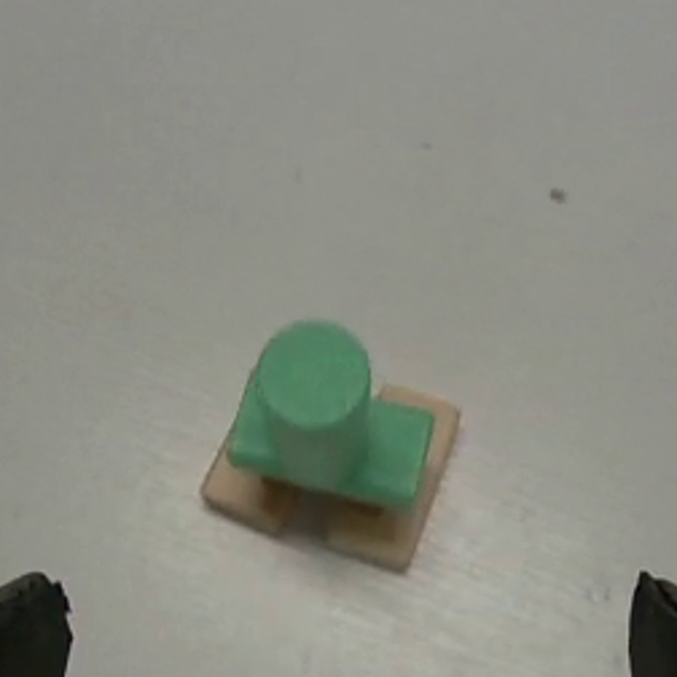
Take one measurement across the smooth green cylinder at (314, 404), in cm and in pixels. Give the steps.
Actual span ≈ 2.7 cm
Opposite edges: (261, 404), (369, 404)
Span in the image = 369 − 261 = 108 px
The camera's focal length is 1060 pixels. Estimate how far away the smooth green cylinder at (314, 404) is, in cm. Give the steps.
Depth = focal length × actual span / span in the image = 1060 × 2.7 / 108 = 26.5 cm
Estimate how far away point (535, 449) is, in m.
0.387
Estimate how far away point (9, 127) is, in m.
0.416
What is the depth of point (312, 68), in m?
0.425
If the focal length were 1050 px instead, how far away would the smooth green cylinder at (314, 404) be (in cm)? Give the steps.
Depth = focal length × actual span / span in the image = 1050 × 2.7 / 108 = 26.2 cm
